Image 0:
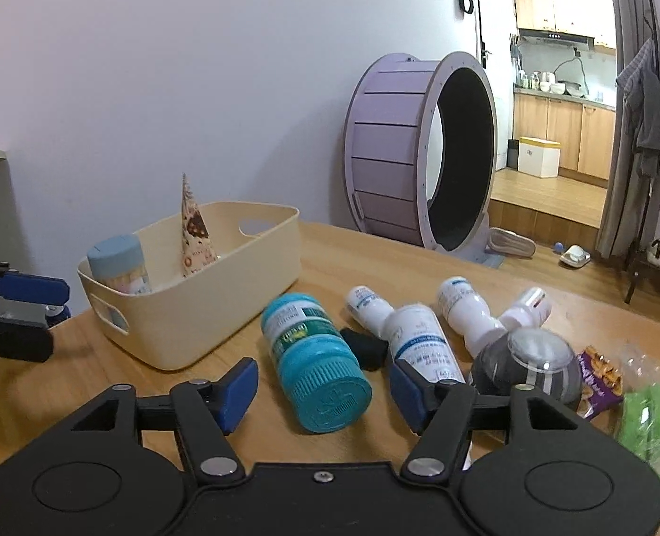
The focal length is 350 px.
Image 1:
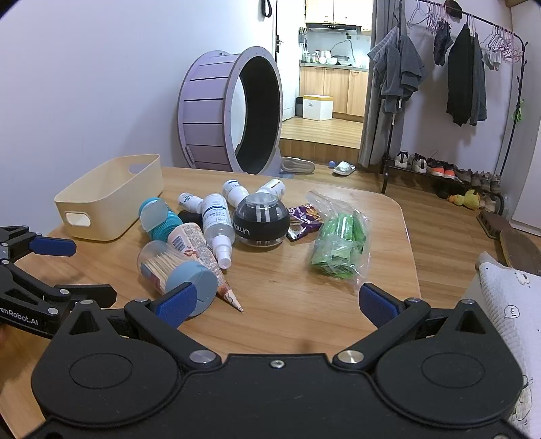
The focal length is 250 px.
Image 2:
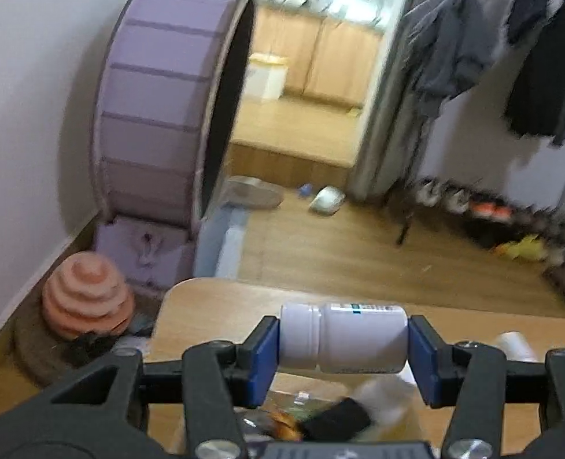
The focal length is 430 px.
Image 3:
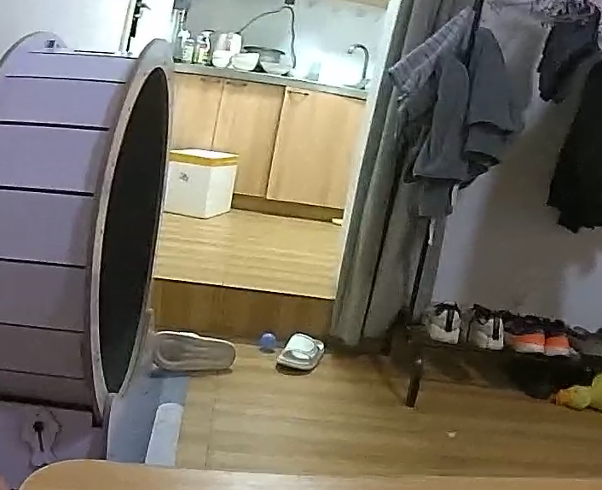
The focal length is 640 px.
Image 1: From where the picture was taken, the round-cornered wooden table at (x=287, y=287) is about 260 millimetres away.
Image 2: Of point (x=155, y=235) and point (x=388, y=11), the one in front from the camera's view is point (x=155, y=235).
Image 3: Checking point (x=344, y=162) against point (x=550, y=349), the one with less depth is point (x=550, y=349).
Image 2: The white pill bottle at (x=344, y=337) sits 140 millimetres from the camera.
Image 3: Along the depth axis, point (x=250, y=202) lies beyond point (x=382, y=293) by 1582 millimetres.
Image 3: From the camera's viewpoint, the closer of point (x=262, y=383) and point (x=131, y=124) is point (x=131, y=124).
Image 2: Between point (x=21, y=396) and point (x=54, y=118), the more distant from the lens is point (x=54, y=118).
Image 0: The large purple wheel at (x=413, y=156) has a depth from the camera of 958 millimetres.
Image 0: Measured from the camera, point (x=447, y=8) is 1538 millimetres away.
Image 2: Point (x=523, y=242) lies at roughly 1908 millimetres from the camera.
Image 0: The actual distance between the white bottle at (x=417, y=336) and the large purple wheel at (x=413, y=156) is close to 849 millimetres.
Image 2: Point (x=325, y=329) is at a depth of 142 millimetres.
